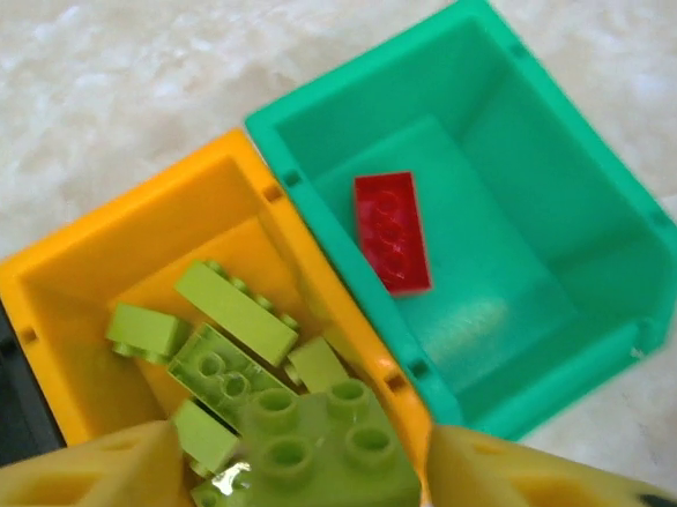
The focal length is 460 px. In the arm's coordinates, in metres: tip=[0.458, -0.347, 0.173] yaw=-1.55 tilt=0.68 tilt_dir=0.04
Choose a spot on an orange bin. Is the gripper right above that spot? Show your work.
Orange bin: pixel (112, 247)
Going straight down, the gripper lands at: (303, 446)
Error right in the picture ~ -0.087 m
Error up in the picture ~ 0.072 m
Picture right, in the arm's axes = (cos(yaw), sin(yaw)) = (cos(-1.55), sin(-1.55)) = (0.021, -1.000)
Picture up, in the arm's axes = (-sin(yaw), cos(yaw)) = (1.000, 0.021)
Move = error right * picture right + error up * picture up = -0.087 * (0.021, -1.000) + 0.072 * (1.000, 0.021) = (0.070, 0.089) m
New position = tip + move = (0.458, -0.347) + (0.070, 0.089) = (0.528, -0.258) m
Distance to move = sqrt(0.070**2 + 0.089**2) = 0.113 m
Lined up (within 0.02 m)? 0.113 >= 0.02, so no
